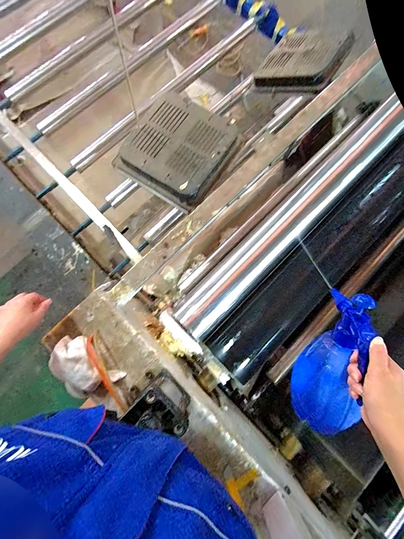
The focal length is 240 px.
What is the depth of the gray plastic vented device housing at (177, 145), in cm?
70.4
